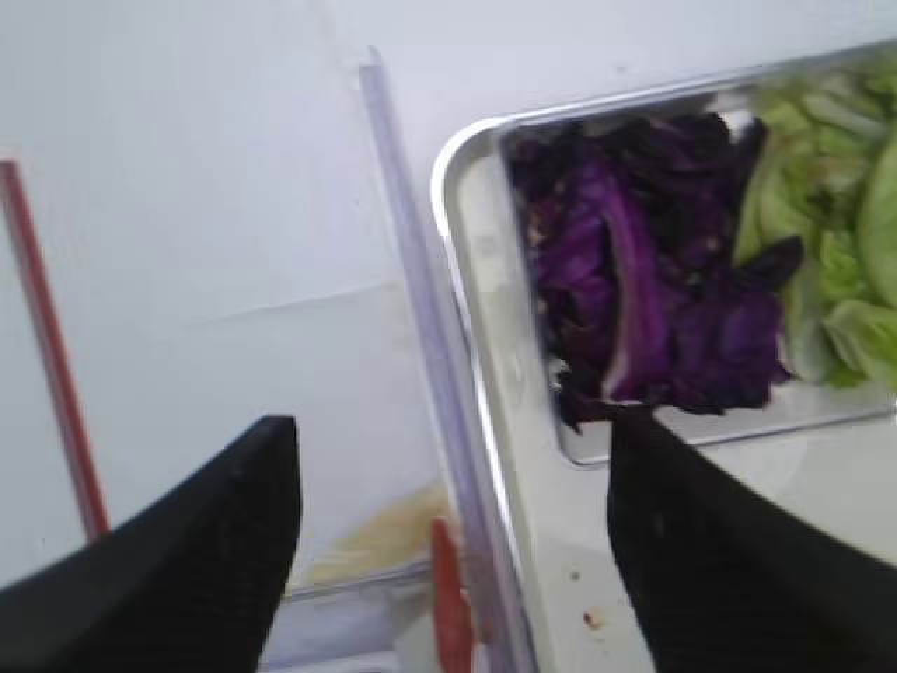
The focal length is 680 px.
How far off are the gripper fingertips from the tub at <730, 419>? Answer: 225 millimeters
